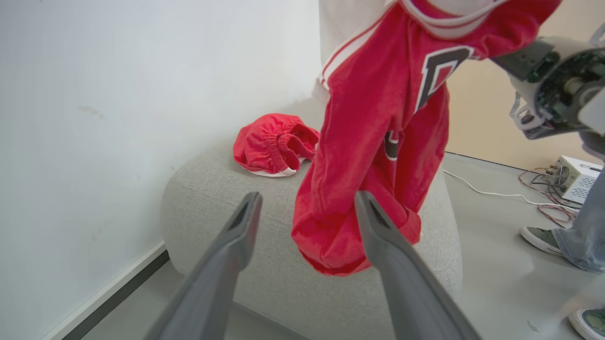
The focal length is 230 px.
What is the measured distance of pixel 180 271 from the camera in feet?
1.63

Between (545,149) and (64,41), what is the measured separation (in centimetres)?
184.2

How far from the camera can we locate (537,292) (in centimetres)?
63.0

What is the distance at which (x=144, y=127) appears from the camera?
47.9cm

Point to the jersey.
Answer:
[378, 141]

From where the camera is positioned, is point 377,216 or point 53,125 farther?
point 53,125

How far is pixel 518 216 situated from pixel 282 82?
1.14 m

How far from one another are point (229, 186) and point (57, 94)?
295 millimetres

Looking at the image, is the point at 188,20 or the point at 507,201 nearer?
the point at 188,20

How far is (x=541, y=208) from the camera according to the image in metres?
0.98

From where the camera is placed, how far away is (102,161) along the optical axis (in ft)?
1.38

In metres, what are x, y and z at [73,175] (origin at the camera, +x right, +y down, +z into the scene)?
(-0.395, -0.008, 0.383)

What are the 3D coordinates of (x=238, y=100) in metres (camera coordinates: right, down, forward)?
(-0.203, -0.256, 0.733)

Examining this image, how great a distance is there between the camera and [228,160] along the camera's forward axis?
0.46m

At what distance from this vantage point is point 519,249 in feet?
2.54

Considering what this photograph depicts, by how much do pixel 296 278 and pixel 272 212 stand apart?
109mm

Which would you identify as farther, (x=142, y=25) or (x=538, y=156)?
(x=538, y=156)

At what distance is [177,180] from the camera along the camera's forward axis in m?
0.44
